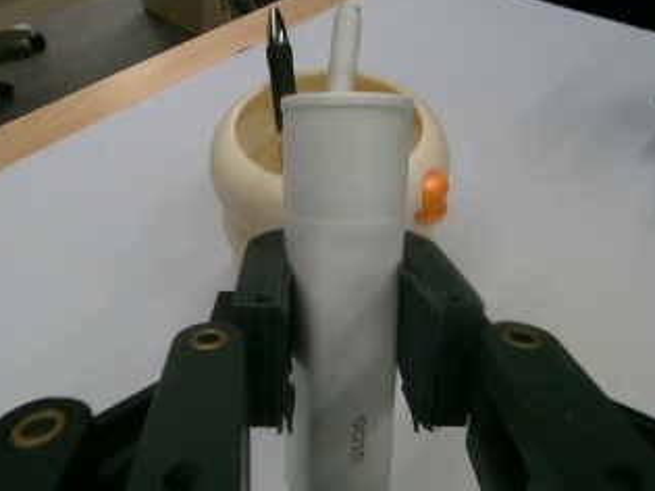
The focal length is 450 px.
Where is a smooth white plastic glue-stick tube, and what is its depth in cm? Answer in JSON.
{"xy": [346, 127], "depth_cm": 7.9}
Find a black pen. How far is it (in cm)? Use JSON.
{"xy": [281, 69], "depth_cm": 19.9}
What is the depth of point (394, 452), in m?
0.199
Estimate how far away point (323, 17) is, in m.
0.474
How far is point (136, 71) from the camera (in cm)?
45.9
